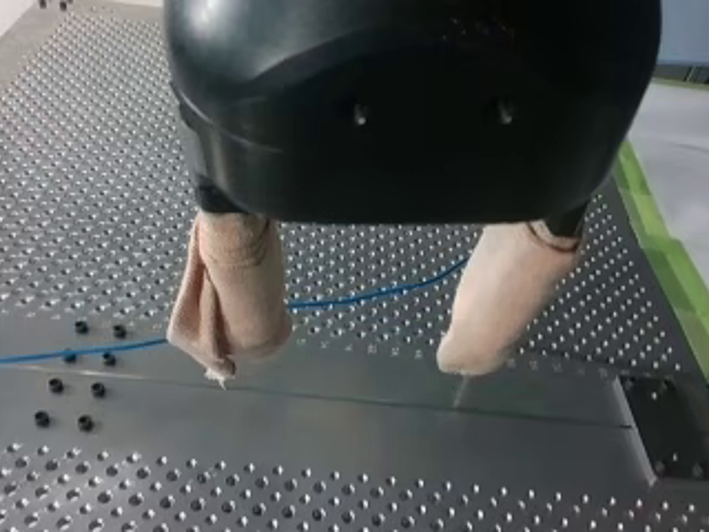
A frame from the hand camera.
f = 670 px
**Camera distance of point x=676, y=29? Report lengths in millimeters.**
around 1159 millimeters

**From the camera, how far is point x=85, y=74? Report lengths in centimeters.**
around 85.1 centimeters

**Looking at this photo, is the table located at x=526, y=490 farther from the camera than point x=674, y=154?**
no

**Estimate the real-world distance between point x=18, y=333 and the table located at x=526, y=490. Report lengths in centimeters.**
around 40.4 centimeters

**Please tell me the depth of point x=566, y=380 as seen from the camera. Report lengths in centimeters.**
around 56.9 centimeters

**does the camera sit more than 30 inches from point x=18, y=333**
no

